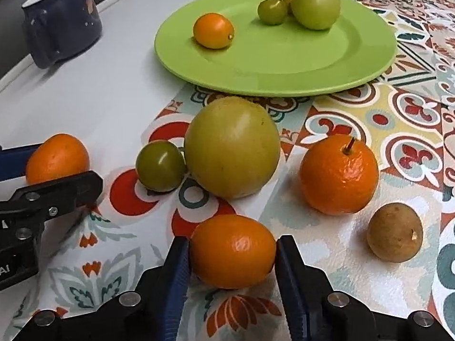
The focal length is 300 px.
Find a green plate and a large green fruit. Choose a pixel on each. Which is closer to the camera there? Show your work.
Green plate: pixel (288, 59), depth: about 23.0 cm
Large green fruit: pixel (232, 149), depth: about 13.3 cm
Comparison: 13.3 < 23.0
Closer to the camera: large green fruit
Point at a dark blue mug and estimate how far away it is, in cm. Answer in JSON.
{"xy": [62, 22], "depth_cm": 25.7}
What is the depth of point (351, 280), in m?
0.125
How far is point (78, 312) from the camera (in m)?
0.125
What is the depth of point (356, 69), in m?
0.195
